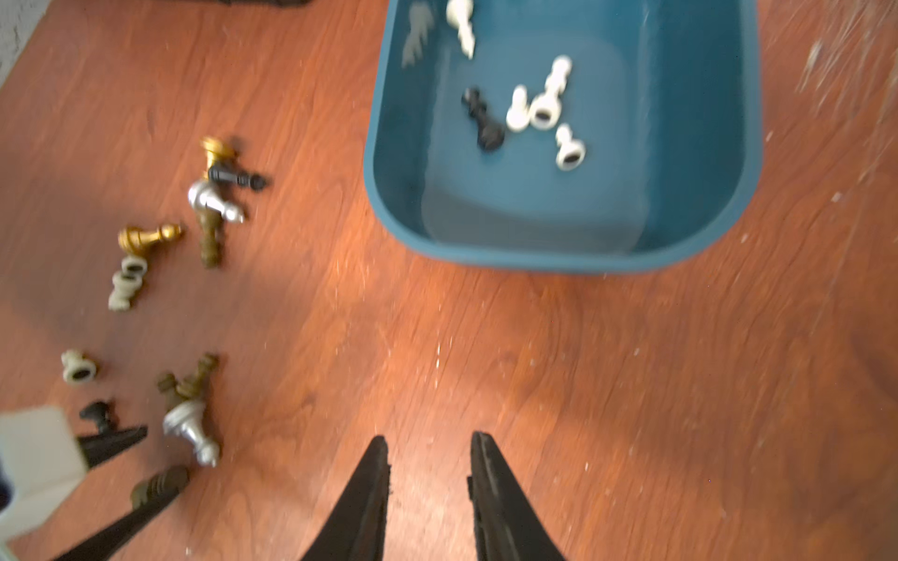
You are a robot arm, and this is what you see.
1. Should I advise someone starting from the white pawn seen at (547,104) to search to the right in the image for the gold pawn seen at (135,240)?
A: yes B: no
B: no
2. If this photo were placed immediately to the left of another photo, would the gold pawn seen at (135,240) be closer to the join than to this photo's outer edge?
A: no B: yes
A: no
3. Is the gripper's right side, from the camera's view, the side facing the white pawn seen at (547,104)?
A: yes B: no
A: yes
